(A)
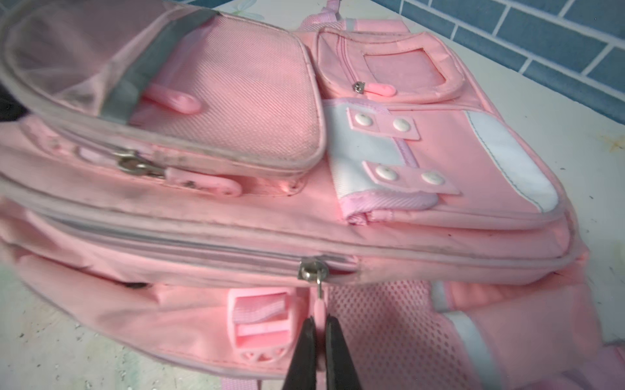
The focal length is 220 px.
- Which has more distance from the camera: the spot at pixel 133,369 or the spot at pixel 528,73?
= spot at pixel 528,73
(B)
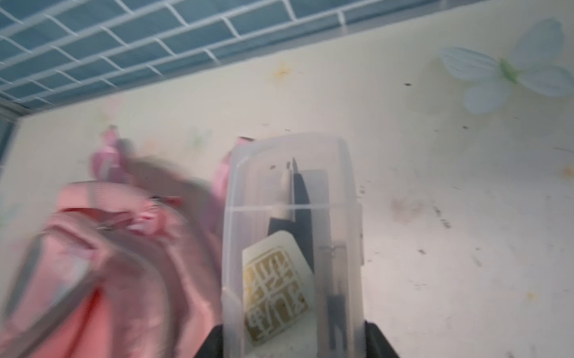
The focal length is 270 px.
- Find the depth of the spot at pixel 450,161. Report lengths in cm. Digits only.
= 26.0
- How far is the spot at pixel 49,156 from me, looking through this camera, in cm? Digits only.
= 53.7
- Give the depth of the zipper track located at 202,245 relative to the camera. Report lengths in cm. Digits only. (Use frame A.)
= 9.3
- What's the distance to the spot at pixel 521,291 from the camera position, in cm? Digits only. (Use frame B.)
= 21.1
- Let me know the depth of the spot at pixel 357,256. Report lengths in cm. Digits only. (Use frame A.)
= 10.3
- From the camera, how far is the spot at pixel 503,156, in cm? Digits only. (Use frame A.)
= 15.9
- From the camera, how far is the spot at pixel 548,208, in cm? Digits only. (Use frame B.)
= 22.1
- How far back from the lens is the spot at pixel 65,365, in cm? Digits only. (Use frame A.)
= 17.9
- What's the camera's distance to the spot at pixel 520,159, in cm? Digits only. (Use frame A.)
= 15.7
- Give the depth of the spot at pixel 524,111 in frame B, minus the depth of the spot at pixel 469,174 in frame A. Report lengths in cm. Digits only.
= 10.0
